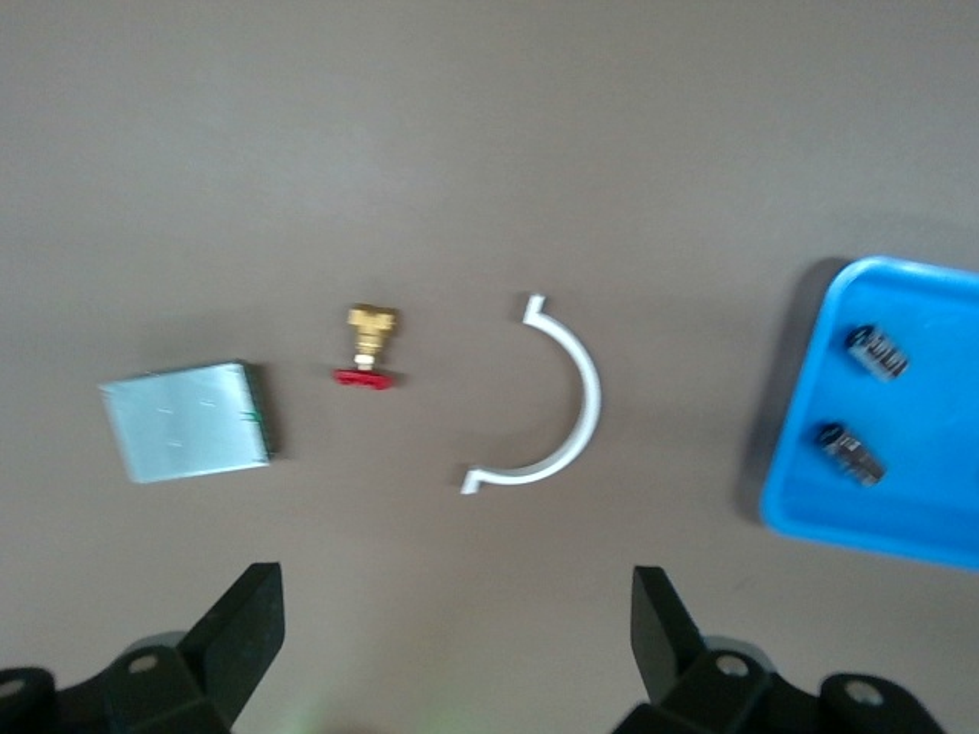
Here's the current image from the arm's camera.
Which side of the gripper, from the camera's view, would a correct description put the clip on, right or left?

right

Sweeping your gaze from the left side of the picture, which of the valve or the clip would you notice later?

the clip

